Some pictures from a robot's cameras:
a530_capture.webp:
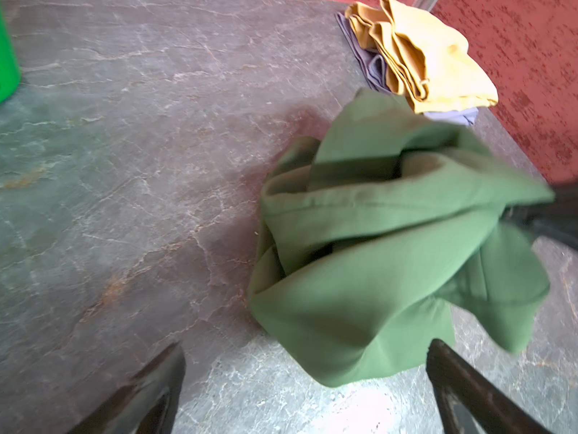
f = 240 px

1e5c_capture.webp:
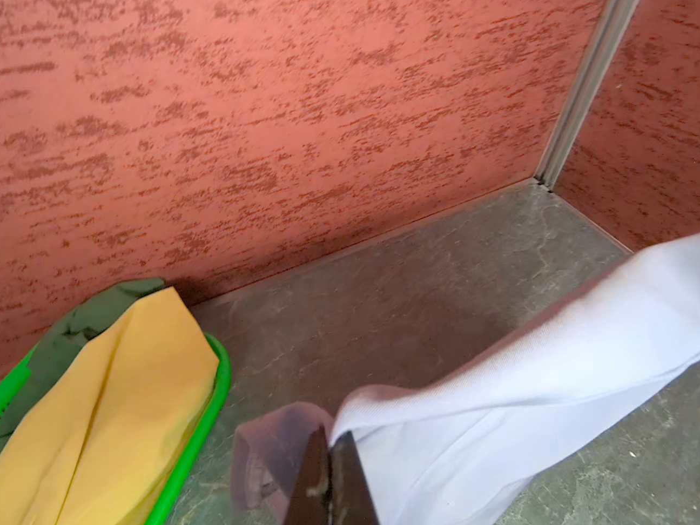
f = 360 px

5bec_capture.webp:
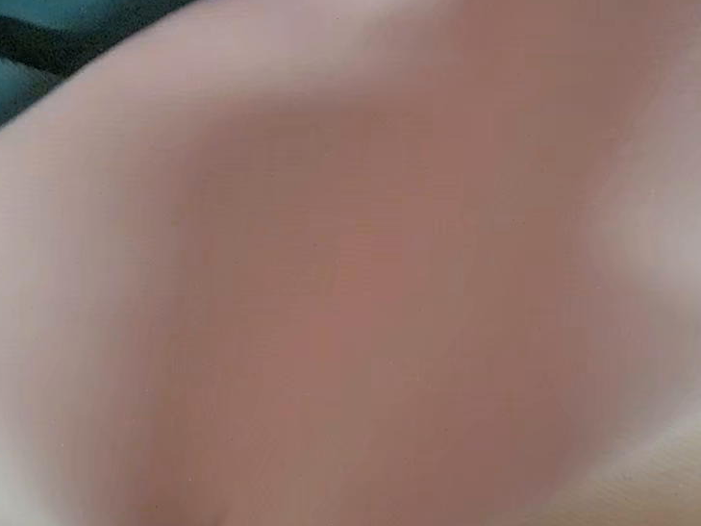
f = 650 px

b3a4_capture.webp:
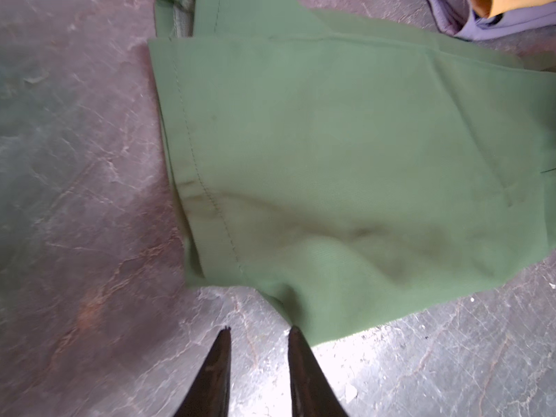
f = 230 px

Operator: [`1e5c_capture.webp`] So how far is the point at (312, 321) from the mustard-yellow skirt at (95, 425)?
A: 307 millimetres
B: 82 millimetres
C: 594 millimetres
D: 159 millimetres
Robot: A
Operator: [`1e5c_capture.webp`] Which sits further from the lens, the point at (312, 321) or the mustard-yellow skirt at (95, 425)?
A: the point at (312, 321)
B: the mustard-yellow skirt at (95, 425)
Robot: A
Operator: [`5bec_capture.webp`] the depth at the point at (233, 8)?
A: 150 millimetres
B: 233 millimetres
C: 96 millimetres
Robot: C
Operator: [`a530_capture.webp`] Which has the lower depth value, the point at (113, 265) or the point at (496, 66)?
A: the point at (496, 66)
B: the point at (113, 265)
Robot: B
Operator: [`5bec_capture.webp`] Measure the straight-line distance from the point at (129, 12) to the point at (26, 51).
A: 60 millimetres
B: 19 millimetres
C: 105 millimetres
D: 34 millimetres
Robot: B
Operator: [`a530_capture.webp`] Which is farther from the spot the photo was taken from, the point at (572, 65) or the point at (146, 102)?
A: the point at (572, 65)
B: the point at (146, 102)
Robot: A
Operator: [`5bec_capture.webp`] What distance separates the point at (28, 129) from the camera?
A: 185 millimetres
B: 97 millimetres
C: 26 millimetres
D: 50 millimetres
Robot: B
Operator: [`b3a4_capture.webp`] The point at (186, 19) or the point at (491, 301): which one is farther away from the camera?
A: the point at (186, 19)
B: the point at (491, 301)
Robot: B
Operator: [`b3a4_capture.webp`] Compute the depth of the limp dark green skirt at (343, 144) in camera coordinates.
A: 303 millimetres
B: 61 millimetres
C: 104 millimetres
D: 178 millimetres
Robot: D
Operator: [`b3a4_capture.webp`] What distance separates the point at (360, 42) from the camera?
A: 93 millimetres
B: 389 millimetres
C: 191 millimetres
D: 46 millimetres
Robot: C
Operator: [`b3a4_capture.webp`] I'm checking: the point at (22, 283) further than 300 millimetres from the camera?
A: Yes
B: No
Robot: B
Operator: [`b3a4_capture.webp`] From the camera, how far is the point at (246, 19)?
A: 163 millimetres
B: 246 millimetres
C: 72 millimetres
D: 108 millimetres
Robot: A
